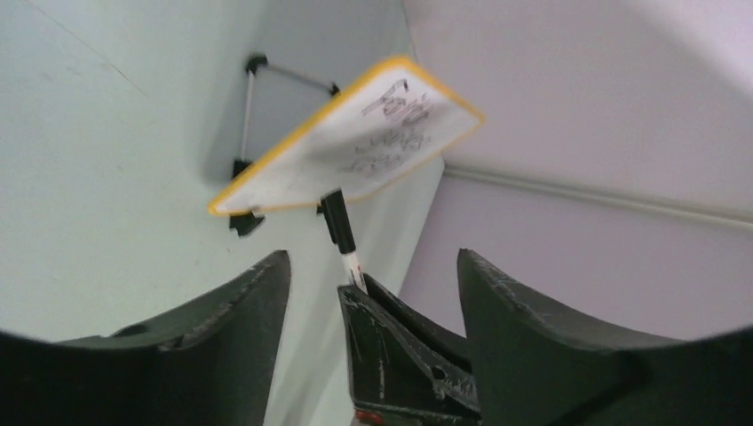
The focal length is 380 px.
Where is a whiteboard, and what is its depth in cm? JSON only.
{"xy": [399, 117], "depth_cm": 32.4}
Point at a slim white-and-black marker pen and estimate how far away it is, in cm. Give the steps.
Position in the image: (333, 201)
Opposite edges: (330, 194), (353, 284)
Span in the image = sqrt((353 - 330)^2 + (284 - 194)^2) = 93 px
Real span ≈ 6.3 cm
Depth = focal length * real span / span in the image = 380 * 6.3 / 93 = 25.7 cm
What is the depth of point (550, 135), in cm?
74.5
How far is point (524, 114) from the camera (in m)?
0.717
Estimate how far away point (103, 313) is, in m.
0.287
